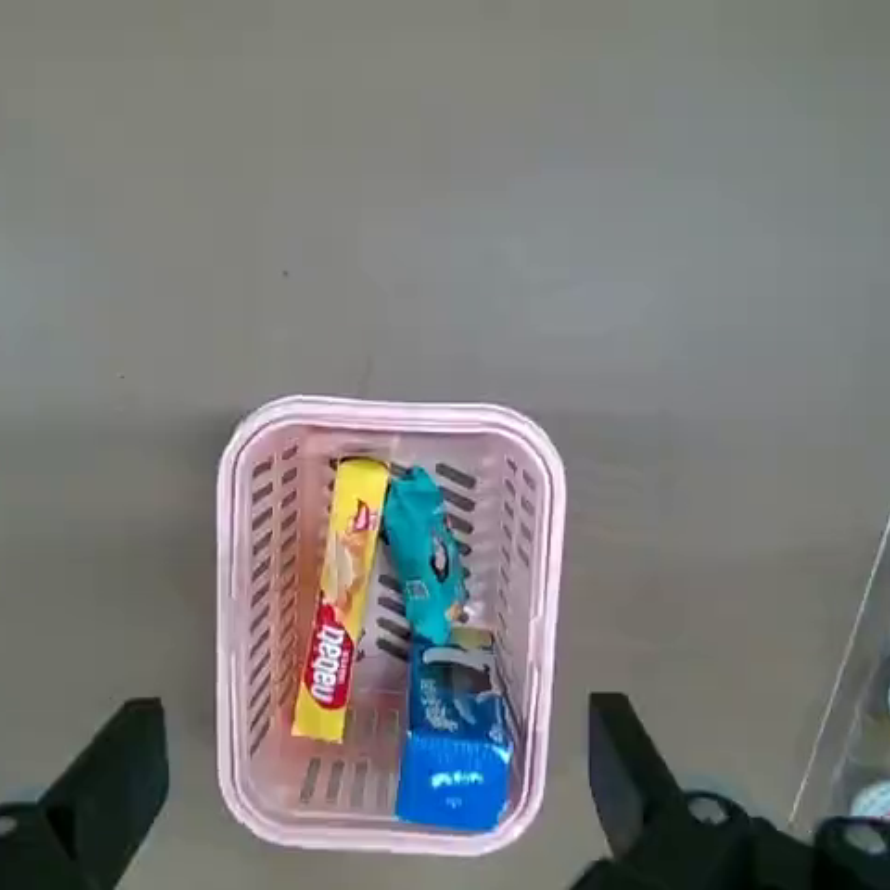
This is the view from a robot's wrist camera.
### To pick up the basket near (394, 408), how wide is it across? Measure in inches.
7.8 in

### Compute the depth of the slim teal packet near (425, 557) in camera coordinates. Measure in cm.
52.0 cm

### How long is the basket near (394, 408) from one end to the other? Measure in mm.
278 mm

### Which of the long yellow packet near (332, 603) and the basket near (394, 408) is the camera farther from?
the long yellow packet

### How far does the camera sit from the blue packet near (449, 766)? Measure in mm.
402 mm

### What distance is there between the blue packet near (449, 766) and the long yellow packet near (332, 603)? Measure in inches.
5.1 in

